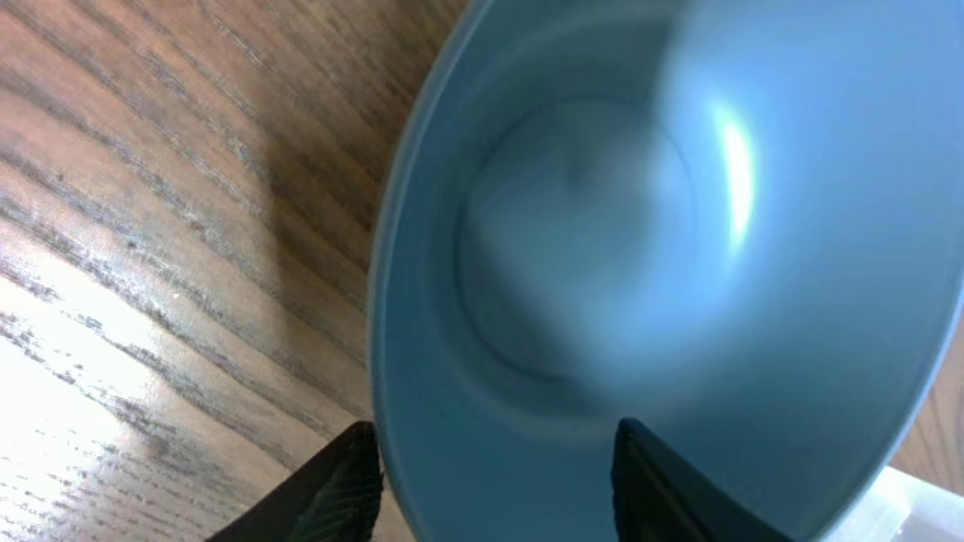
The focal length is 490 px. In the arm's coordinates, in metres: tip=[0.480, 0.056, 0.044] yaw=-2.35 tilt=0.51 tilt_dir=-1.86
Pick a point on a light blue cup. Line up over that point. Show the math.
Light blue cup: at (671, 250)
Going straight down, the gripper lands at: (424, 379)
Gap right in the picture ≈ 0.084 m
Gap up in the picture ≈ 0.026 m
Picture right, in the arm's axes = (cos(yaw), sin(yaw)) = (cos(-2.35), sin(-2.35)) = (-0.703, -0.711)
Picture up, in the arm's axes = (-sin(yaw), cos(yaw)) = (0.711, -0.703)
Move = gap right × picture right + gap up × picture up = 0.084 × (-0.703, -0.711) + 0.026 × (0.711, -0.703) = (-0.041, -0.078) m
Target = tip + move = (0.480, 0.056) + (-0.041, -0.078) = (0.439, -0.022) m
Distance to move = √((-0.041)² + (-0.078)²) = 0.088 m
Already lined up (within 0.02 m)? 0.088 ≥ 0.02, so no
